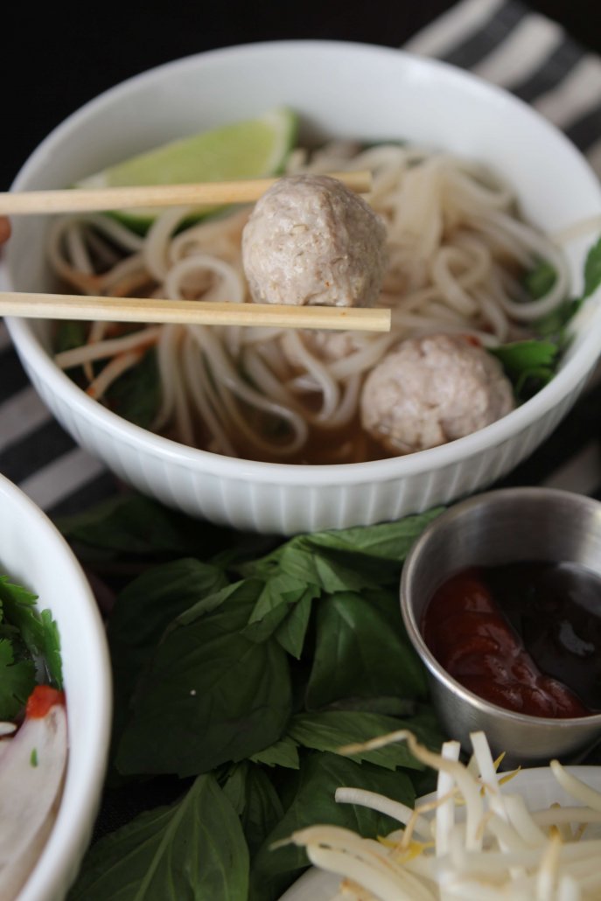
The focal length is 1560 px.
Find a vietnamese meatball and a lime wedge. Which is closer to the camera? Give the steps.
Vietnamese meatball: pixel (433, 392), depth ~ 35.9 cm
Lime wedge: pixel (205, 159), depth ~ 41.7 cm
Compare the depths: 35.9 < 41.7
Answer: vietnamese meatball
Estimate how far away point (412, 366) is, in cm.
36.2
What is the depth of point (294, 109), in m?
0.43
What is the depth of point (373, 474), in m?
0.33
